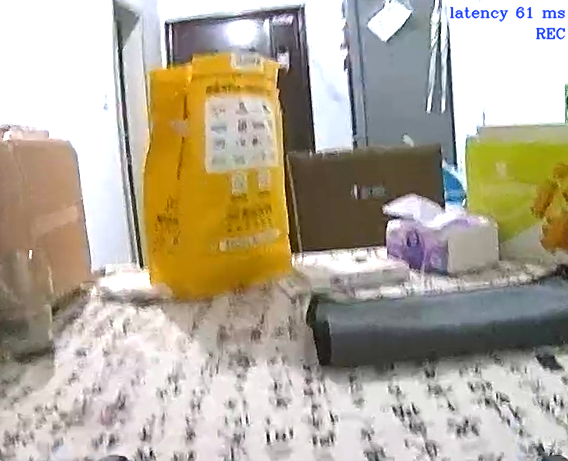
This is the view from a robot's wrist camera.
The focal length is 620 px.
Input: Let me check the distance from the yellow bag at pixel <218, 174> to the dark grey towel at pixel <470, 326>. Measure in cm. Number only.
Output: 39.8
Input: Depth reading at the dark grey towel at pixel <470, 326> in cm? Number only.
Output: 49.1
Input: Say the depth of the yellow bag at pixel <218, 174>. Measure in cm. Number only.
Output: 77.5
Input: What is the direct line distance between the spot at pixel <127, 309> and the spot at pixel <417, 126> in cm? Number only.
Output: 290.9
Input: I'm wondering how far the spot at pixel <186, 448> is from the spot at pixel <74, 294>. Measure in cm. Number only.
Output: 57.7
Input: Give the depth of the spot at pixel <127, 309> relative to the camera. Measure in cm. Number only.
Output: 77.2
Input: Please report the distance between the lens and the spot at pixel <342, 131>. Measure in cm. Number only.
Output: 504.0
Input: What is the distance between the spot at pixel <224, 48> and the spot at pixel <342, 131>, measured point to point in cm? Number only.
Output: 122.7
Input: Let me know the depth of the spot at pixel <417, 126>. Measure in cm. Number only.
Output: 343.2
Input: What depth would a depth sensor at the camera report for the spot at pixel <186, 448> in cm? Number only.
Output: 37.3
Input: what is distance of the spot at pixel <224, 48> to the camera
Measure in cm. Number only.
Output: 510.2
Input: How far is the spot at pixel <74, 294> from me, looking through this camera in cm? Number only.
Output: 89.0
